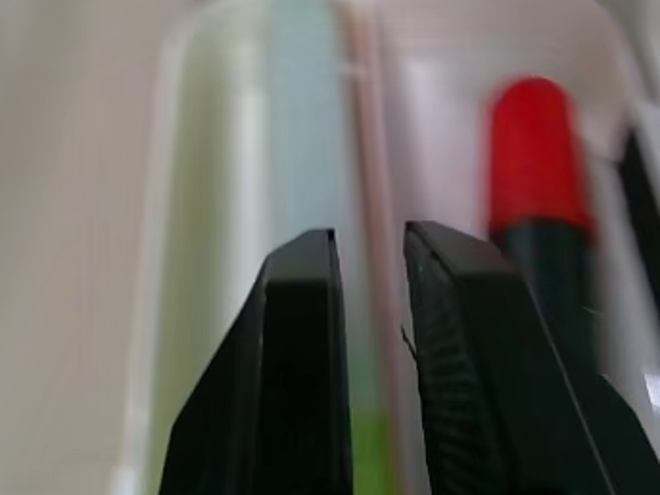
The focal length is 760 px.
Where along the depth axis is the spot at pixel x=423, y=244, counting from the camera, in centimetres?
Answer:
about 9.4 cm
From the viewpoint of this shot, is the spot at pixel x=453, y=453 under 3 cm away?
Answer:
no
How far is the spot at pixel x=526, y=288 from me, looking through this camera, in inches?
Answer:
about 3.1 in
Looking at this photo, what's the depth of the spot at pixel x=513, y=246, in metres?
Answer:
about 0.117 m
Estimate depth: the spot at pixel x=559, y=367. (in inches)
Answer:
about 2.7 in
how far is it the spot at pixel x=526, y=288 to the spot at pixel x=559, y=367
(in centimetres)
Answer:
about 1.1 cm
